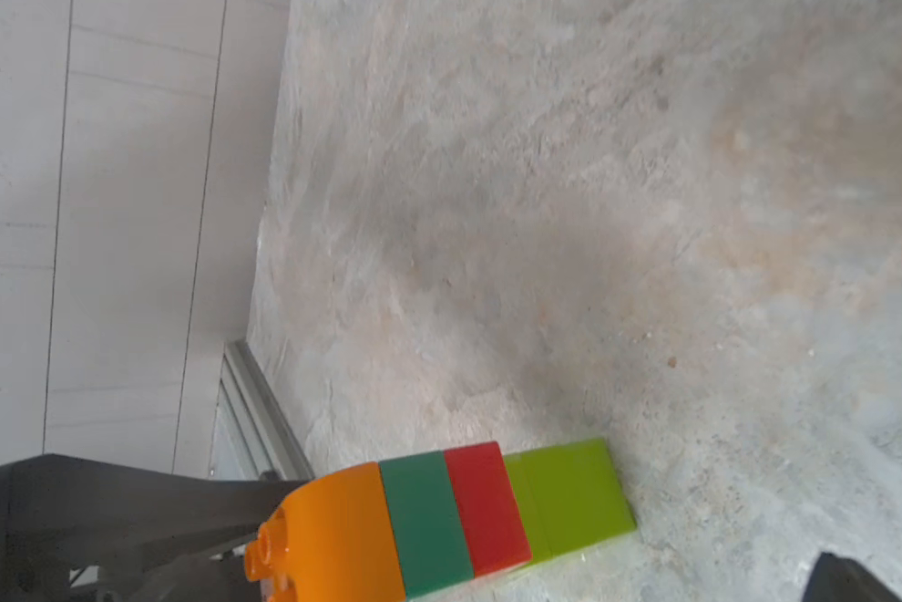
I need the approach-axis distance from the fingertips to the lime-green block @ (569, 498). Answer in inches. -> The lime-green block @ (569, 498) lies ahead of the gripper tips, along the gripper axis, by 3.3 inches.
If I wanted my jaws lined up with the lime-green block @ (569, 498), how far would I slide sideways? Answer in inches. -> Lining my fingers up with the lime-green block @ (569, 498) takes a sideways move of 0.7 inches to the right.
